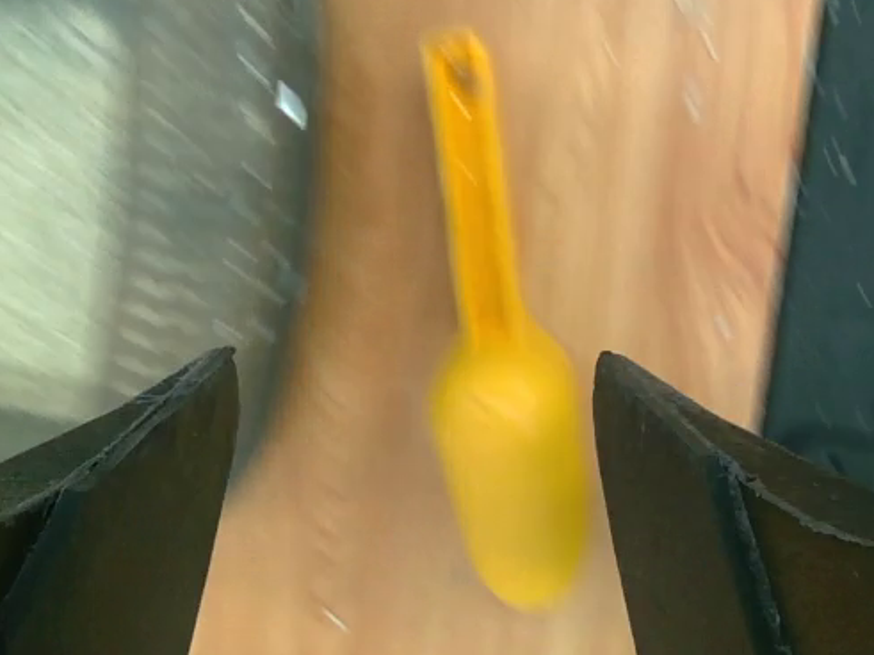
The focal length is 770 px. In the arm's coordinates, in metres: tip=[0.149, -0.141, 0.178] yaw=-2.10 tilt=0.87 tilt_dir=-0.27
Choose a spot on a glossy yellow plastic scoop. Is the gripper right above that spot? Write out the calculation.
Glossy yellow plastic scoop: at (504, 392)
Going straight down, the gripper lands at: (536, 299)
Offset right in the picture ≈ -0.007 m
Offset up in the picture ≈ -0.032 m
Picture right, in the arm's axes = (cos(yaw), sin(yaw)) = (cos(-2.10), sin(-2.10)) = (-0.505, -0.863)
Picture up, in the arm's axes = (-sin(yaw), cos(yaw)) = (0.863, -0.505)
Move = offset right · picture right + offset up · picture up = -0.007 · (-0.505, -0.863) + (-0.032) · (0.863, -0.505) = (-0.024, 0.022) m
Goal = tip + move = (0.149, -0.141) + (-0.024, 0.022) = (0.125, -0.119) m
Length of the move = √((-0.024)² + 0.022²) = 0.033 m
Lined up (within 0.02 m)? 0.033 ≥ 0.02, so no
